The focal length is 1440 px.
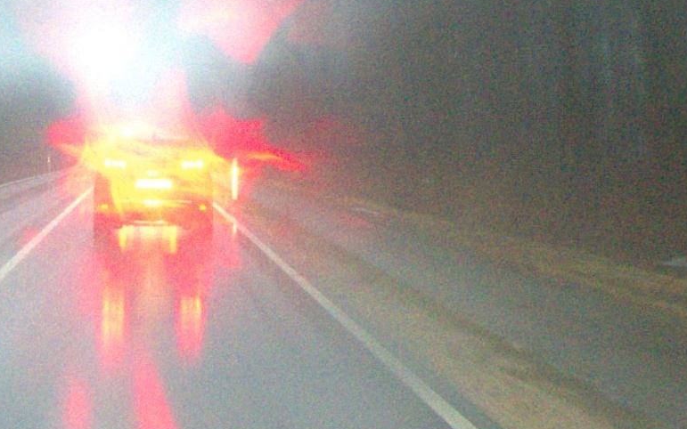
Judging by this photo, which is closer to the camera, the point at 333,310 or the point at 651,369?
the point at 651,369

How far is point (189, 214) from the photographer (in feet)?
65.0

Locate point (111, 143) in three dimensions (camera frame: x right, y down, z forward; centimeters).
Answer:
(-318, -92, 1957)

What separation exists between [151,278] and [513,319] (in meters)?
8.04

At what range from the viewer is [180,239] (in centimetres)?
1983

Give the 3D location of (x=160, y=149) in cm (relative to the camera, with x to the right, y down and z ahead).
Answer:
(-252, -85, 1973)

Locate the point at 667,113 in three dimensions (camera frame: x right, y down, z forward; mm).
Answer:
(5536, -1668, 25477)

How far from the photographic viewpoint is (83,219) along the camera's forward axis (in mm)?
19553

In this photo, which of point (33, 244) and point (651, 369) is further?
point (33, 244)

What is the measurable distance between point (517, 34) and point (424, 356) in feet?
88.2

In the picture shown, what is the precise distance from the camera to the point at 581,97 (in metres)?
33.3

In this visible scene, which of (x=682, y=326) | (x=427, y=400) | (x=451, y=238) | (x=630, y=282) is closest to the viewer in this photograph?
(x=427, y=400)

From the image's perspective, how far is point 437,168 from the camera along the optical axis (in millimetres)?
45340

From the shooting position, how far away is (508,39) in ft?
121

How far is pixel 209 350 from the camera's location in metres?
19.9

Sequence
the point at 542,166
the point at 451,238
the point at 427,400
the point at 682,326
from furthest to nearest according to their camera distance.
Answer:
the point at 542,166
the point at 451,238
the point at 682,326
the point at 427,400

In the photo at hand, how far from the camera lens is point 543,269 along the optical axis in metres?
19.5

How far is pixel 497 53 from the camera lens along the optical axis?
37.4 metres

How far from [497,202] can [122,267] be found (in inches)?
776

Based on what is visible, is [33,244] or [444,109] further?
[444,109]

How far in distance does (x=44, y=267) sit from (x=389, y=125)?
31658mm

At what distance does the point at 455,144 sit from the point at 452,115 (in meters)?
0.88

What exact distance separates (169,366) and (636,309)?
6.90 m
